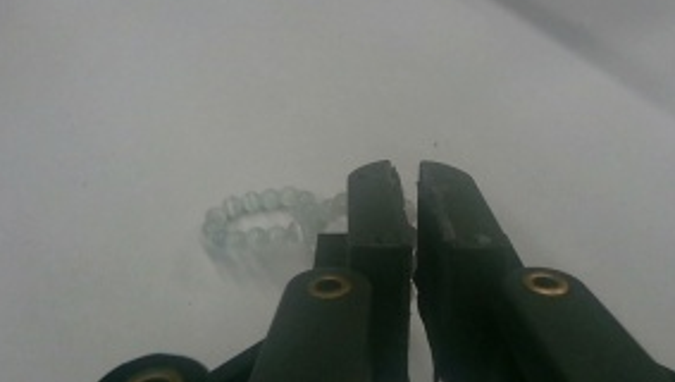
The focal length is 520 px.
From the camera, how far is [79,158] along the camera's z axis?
17.6 cm

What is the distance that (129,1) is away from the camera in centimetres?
22.9

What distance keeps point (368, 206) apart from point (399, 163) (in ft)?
0.235

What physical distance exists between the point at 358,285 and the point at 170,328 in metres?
0.081

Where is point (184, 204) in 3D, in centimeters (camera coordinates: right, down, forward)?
(-4.6, 0.4, 16.0)

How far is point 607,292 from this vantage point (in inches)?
5.10

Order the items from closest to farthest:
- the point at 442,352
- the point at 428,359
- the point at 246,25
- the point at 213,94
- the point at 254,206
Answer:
1. the point at 442,352
2. the point at 428,359
3. the point at 254,206
4. the point at 213,94
5. the point at 246,25

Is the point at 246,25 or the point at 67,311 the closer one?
the point at 67,311

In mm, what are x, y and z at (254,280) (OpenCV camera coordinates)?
(-23, 24, 142)

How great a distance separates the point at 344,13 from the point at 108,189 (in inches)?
4.39

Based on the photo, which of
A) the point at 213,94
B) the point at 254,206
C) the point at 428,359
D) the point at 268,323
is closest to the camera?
the point at 428,359

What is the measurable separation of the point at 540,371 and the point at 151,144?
0.492 feet

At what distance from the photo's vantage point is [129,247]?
0.153 metres

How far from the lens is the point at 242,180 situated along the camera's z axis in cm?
16.4

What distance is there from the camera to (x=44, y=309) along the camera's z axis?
14.3cm

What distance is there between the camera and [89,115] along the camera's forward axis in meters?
0.187

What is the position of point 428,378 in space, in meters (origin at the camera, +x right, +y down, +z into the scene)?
(0.022, 0.045, 0.121)

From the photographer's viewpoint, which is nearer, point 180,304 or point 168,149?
point 180,304

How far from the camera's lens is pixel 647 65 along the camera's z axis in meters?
0.176

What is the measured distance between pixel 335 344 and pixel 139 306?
96 millimetres

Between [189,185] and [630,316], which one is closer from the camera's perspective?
[630,316]

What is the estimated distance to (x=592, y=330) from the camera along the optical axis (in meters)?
0.061

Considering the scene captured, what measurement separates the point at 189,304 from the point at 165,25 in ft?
0.417
